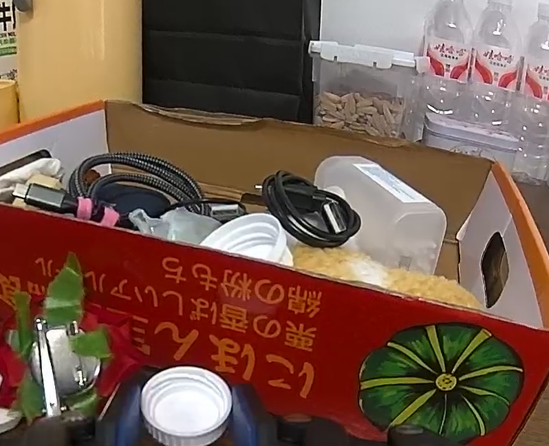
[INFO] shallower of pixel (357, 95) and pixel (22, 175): pixel (22, 175)
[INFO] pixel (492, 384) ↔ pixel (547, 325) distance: 1.1 in
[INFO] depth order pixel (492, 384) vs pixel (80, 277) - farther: pixel (80, 277)
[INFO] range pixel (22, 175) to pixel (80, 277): 4.2 in
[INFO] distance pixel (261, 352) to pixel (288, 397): 0.9 in
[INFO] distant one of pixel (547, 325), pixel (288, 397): pixel (288, 397)
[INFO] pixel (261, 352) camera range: 7.2 in
